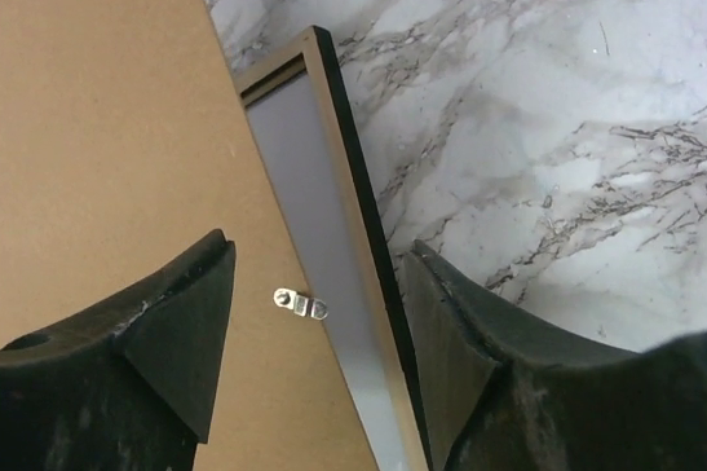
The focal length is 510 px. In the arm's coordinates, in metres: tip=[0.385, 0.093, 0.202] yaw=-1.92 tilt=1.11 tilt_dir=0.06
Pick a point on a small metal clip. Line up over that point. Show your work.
Small metal clip: pixel (304, 306)
Spot straight below the gripper: (531, 238)
Error right in the image ≈ -0.036 m
Error up in the image ≈ -0.022 m
Image right, in the arm's axes = (cos(yaw), sin(yaw)) = (cos(-1.92), sin(-1.92)) = (-0.342, -0.940)
Image up, in the arm's axes = (-sin(yaw), cos(yaw)) = (0.940, -0.342)
Move = error right × image right + error up × image up = -0.036 × (-0.342, -0.940) + (-0.022) × (0.940, -0.342) = (-0.008, 0.041) m
Goal = tip + move = (0.385, 0.093) + (-0.008, 0.041) = (0.377, 0.134) m
Length of the move = √((-0.008)² + 0.041²) = 0.042 m
Lined up before the move (within 0.02 m)? 0.042 ≥ 0.02, so no
